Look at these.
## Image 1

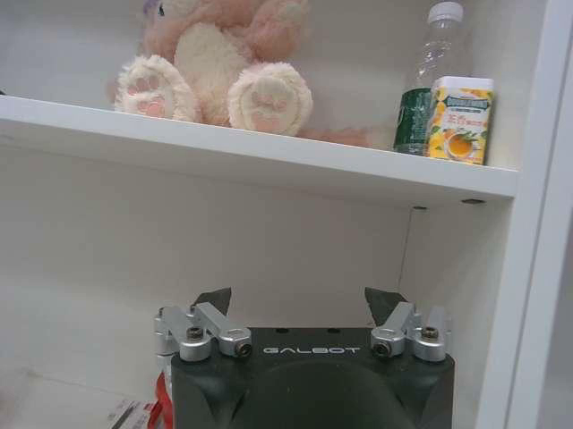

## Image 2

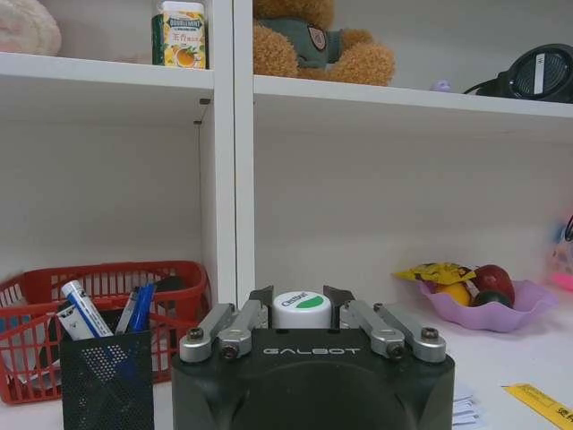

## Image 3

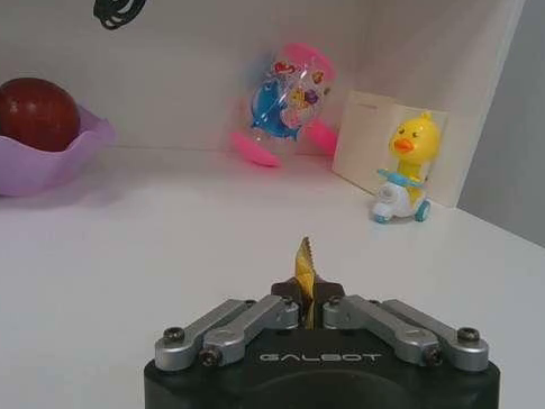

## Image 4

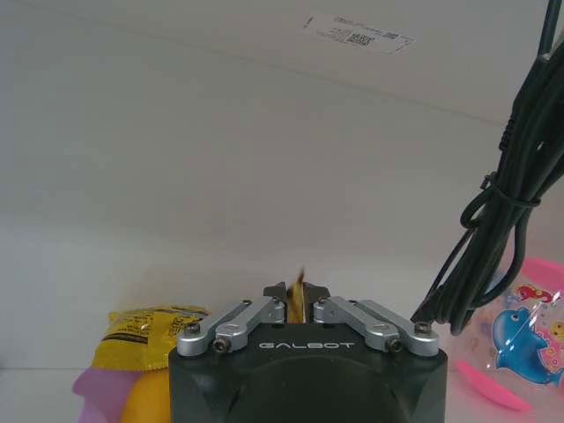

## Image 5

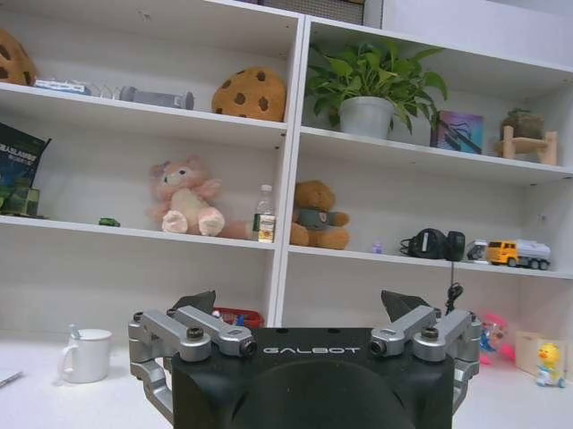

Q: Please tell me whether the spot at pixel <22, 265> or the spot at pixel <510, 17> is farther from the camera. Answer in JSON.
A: {"result": "spot at pixel <510, 17>"}
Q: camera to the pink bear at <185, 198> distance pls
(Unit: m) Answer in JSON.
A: {"result_m": 1.070}
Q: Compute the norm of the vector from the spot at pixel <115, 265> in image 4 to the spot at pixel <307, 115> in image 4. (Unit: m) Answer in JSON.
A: {"result_m": 0.263}
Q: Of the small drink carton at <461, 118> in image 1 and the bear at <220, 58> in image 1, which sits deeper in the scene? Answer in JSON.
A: {"result": "bear"}
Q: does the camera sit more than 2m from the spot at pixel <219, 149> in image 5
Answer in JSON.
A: {"result": false}
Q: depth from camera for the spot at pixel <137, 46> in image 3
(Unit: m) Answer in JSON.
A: {"result_m": 0.530}
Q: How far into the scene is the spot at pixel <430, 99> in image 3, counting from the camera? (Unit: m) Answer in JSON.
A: {"result_m": 0.613}
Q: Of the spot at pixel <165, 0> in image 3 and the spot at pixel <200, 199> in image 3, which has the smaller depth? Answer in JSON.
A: {"result": "spot at pixel <200, 199> in image 3"}
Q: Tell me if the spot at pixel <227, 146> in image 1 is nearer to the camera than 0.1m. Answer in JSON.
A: {"result": false}
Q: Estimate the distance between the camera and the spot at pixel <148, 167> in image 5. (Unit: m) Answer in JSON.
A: {"result_m": 1.167}
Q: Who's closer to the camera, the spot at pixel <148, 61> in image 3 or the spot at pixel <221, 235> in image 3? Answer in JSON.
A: {"result": "spot at pixel <221, 235> in image 3"}
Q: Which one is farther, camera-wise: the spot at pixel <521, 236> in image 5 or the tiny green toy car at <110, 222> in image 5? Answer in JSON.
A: {"result": "spot at pixel <521, 236> in image 5"}
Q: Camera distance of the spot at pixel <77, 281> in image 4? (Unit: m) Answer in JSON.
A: {"result_m": 0.358}
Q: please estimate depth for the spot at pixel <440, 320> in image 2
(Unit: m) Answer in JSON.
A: {"result_m": 0.605}
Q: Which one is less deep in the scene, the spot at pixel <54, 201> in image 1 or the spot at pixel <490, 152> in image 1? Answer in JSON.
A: {"result": "spot at pixel <490, 152> in image 1"}
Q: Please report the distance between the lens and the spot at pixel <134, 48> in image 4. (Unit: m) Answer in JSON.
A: {"result_m": 0.329}
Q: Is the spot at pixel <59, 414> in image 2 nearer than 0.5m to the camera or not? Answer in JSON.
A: {"result": true}
